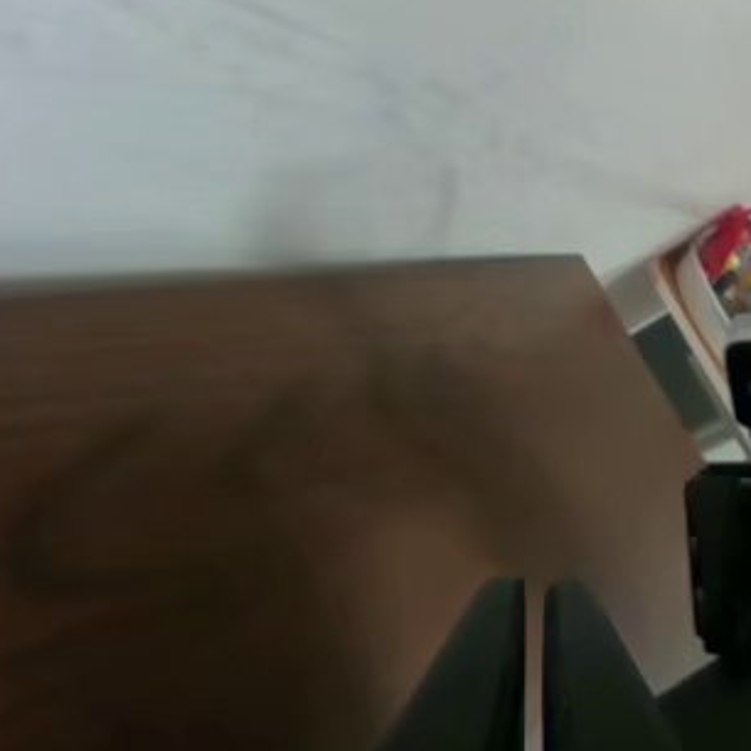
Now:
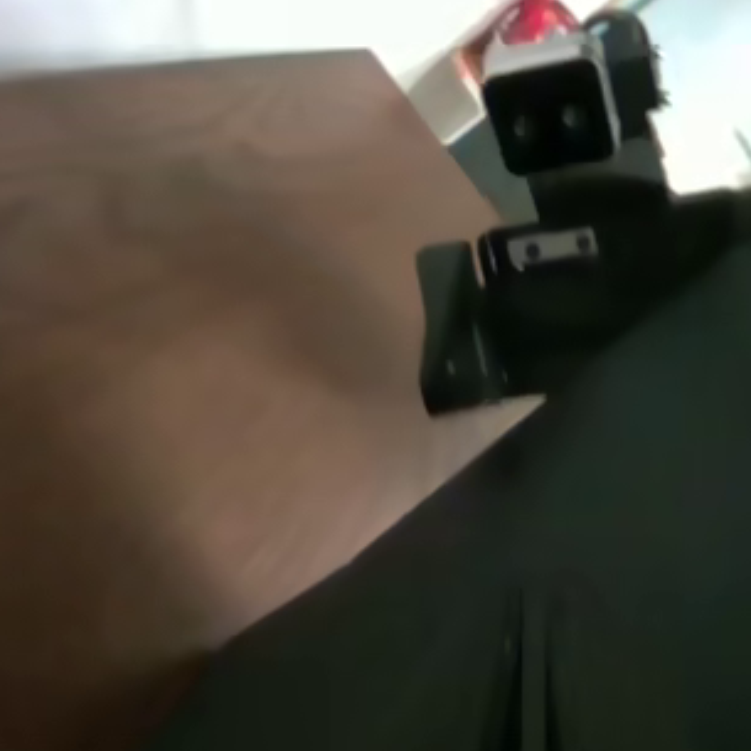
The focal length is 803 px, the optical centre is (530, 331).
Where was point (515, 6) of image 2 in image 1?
[713, 224]
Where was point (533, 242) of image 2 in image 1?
[750, 484]
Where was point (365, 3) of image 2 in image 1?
[585, 220]
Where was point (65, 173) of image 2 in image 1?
[341, 353]
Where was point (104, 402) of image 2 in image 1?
[345, 556]
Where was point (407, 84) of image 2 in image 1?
[606, 283]
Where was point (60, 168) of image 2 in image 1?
[338, 348]
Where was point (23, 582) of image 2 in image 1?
[269, 709]
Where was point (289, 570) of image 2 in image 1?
hidden
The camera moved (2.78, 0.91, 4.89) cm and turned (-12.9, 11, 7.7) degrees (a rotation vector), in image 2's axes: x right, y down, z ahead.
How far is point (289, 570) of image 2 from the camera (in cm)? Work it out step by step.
Match in image 1: hidden, so can't triangulate
Estimated depth ≈ 39.6 cm
